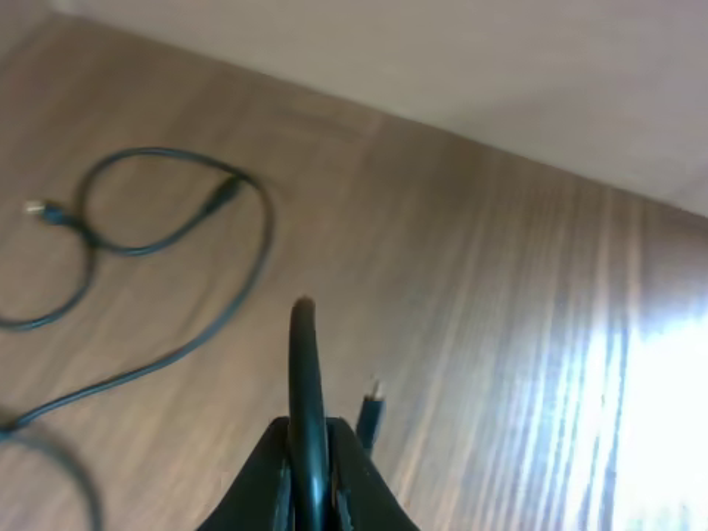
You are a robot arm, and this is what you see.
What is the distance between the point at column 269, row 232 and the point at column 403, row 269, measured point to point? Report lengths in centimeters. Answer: About 11.9 centimeters.
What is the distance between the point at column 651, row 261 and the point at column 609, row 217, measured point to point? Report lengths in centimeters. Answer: About 5.1 centimeters.
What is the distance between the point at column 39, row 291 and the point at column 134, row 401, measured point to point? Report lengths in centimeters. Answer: About 12.6 centimeters.
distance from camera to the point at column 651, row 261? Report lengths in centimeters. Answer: About 43.6 centimeters.
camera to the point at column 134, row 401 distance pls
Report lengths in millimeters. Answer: About 335 millimeters.
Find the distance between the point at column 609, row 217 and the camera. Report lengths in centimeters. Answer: About 45.4 centimeters.
